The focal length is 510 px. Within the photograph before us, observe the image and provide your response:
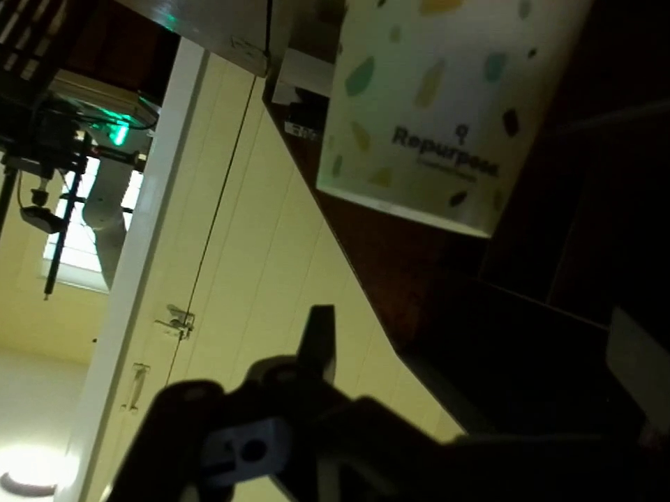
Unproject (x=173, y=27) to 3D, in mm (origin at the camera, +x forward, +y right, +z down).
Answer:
(489, -148, -206)

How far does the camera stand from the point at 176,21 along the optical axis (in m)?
0.474

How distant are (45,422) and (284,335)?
10.437 feet

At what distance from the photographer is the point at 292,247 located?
40.20 inches

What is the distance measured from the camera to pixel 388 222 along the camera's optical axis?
570mm

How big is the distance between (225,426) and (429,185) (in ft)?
0.273

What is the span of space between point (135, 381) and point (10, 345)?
12.858 ft

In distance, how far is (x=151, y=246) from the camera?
98.8 cm

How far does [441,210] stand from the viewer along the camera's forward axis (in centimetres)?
14.5

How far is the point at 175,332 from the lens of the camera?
1.008m

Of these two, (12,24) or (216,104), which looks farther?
(12,24)

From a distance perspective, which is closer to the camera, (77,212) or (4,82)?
(4,82)

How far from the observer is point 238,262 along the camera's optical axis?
3.317 feet

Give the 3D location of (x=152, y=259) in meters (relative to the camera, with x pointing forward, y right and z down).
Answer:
(0.991, -0.338, 0.015)

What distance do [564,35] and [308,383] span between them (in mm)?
125

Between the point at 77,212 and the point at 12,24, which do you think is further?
the point at 77,212

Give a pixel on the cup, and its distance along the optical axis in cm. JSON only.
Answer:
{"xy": [433, 118], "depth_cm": 14.0}

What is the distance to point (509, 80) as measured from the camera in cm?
14.2
